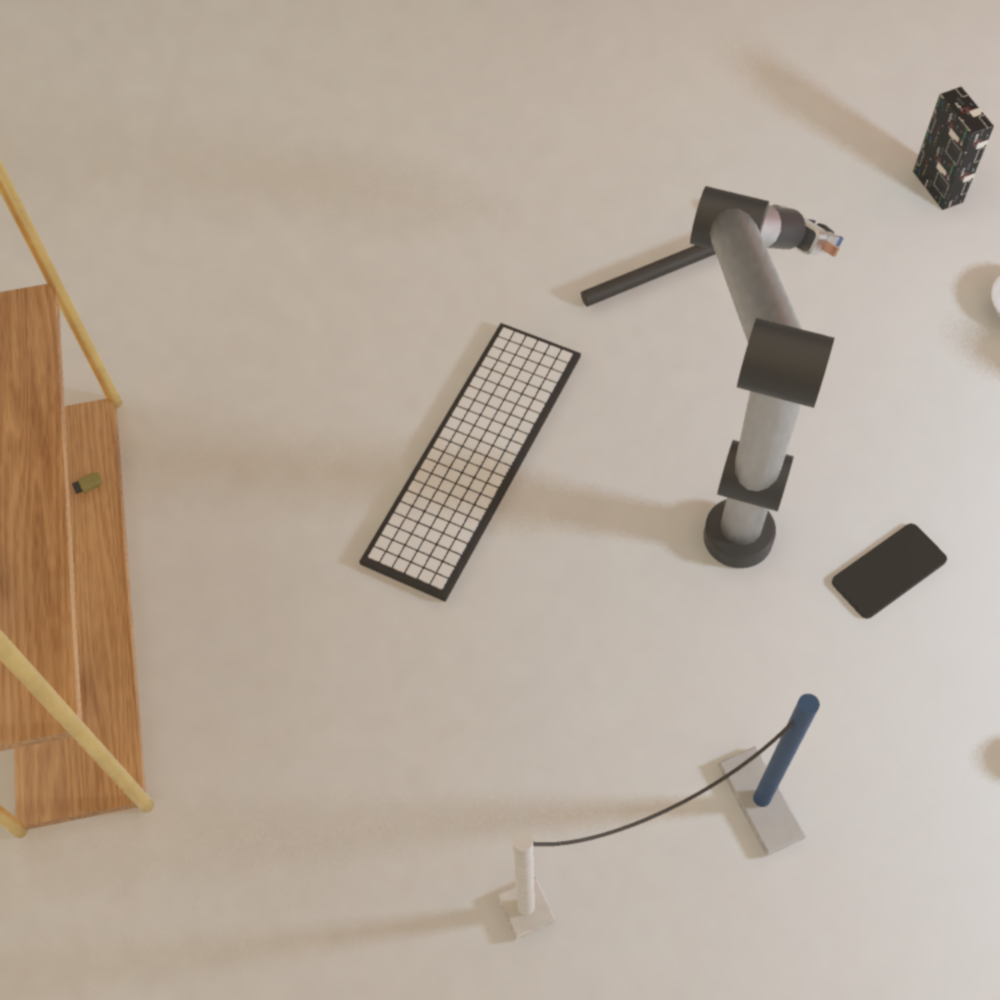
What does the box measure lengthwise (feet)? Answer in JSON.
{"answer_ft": 0.6}

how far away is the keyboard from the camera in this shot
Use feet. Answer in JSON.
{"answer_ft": 6.2}

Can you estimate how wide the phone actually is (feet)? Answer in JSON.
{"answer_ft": 0.2}

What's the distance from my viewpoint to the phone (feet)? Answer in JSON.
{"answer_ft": 5.9}

